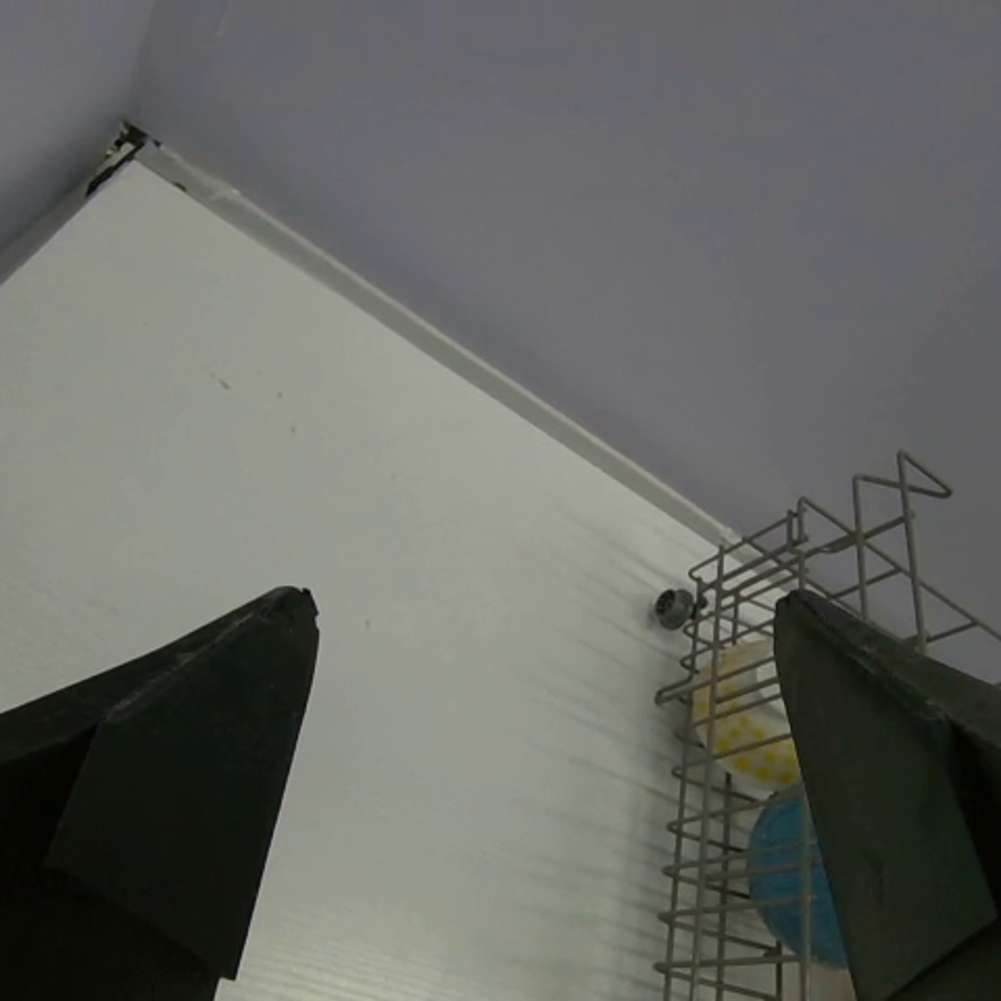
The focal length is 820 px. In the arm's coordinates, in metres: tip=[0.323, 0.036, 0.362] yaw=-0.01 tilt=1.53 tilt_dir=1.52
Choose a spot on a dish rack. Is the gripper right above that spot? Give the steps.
Dish rack: pixel (862, 564)
Where the gripper would land: (118, 902)
Offset right in the image ≈ 0.340 m
Offset up in the image ≈ 0.204 m
Image right, in the arm's axes = (cos(yaw), sin(yaw)) = (cos(-0.01), sin(-0.01)) = (1.000, -0.010)
Image up, in the arm's axes = (-sin(yaw), cos(yaw)) = (0.010, 1.000)
Move = offset right · image right + offset up · image up = 0.340 · (1.000, -0.010) + 0.204 · (0.010, 1.000) = (0.342, 0.201) m
Target = tip + move = (0.323, 0.036) + (0.342, 0.201) = (0.665, 0.237) m
Length of the move = √(0.342² + 0.201²) = 0.397 m
Lined up (within 0.02 m)? 0.397 ≥ 0.02, so no
